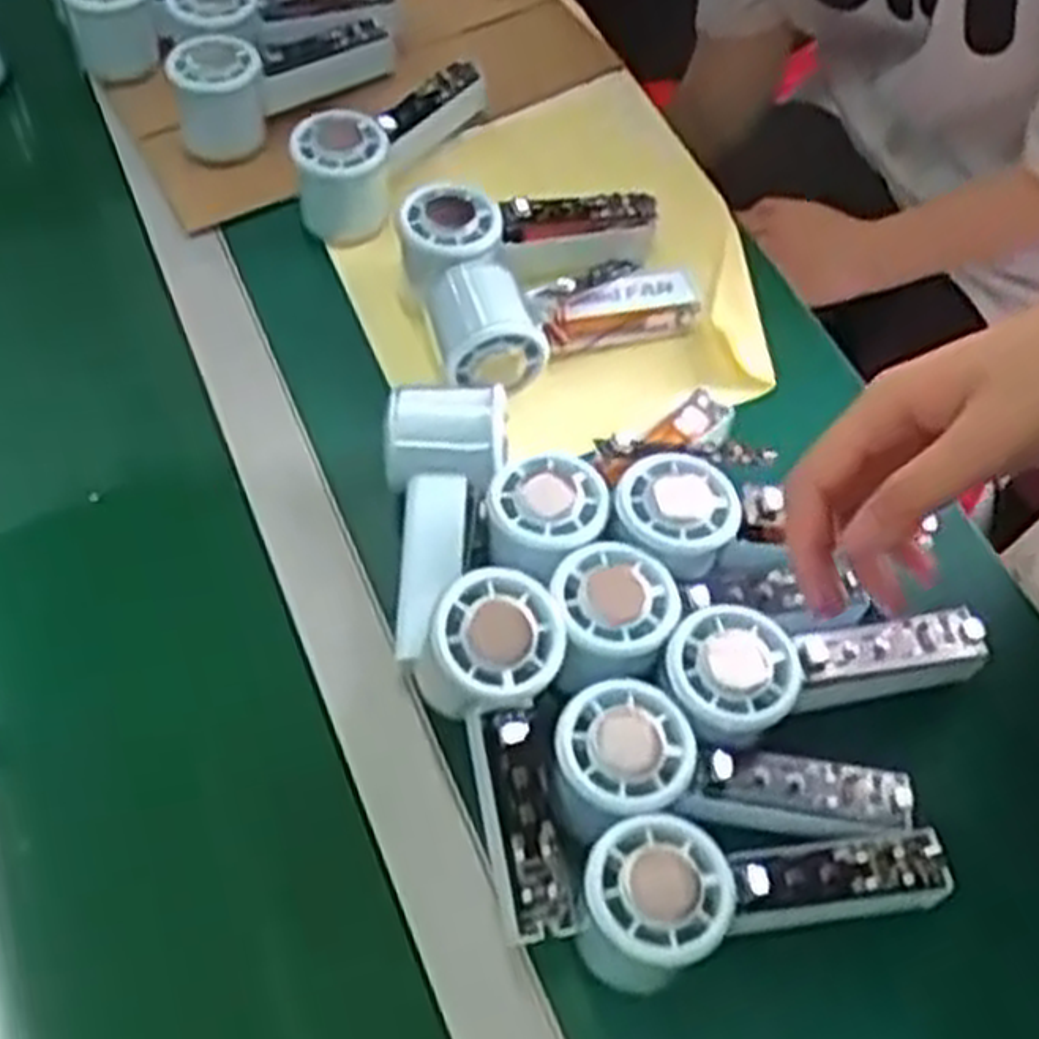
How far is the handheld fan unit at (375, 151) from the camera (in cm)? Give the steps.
Edges: (296, 176), (487, 105)
Physical span ≈ 12.8 cm
Span in pixels = sqrt((487 - 296)^2 + (176 - 105)^2) = 204 px
Focal length ≈ 1230 px
Distance = focal length * physical span / span in pixels = 1230 * 12.8 / 204 = 77.2 cm
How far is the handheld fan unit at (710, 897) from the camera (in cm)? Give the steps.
Edges: (575, 943), (934, 831)
Physical span ≈ 15.4 cm
Span in pixels = sqrt((934 - 575)^2 + (943 - 831)^2) = 376 px
Distance = focal length * physical span / span in pixels = 1230 * 15.4 / 376 = 50.4 cm
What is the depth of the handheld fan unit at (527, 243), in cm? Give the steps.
Edges: (399, 238), (656, 227)
Physical span ≈ 15.1 cm
Span in pixels = sqrt((656 - 399)^2 + (238 - 227)^2) = 257 px
Distance = focal length * physical span / span in pixels = 1230 * 15.1 / 257 = 72.3 cm
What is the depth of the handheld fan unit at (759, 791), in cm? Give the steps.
Edges: (550, 778), (908, 775)
Physical span ≈ 15.1 cm
Span in pixels = sqrt((908 - 550)^2 + (778 - 775)^2) = 358 px
Distance = focal length * physical span / span in pixels = 1230 * 15.1 / 358 = 51.9 cm
